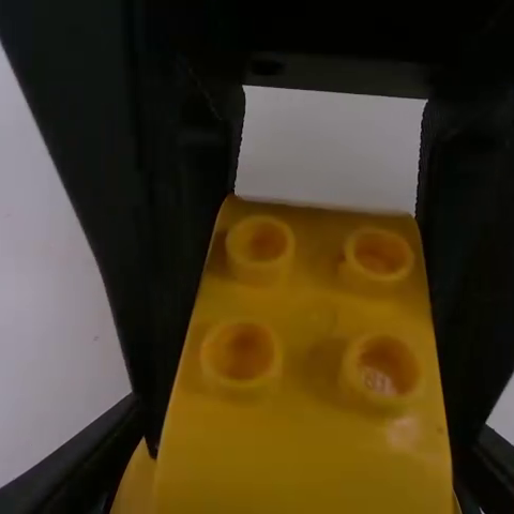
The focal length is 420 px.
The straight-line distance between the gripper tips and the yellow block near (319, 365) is 5 cm.
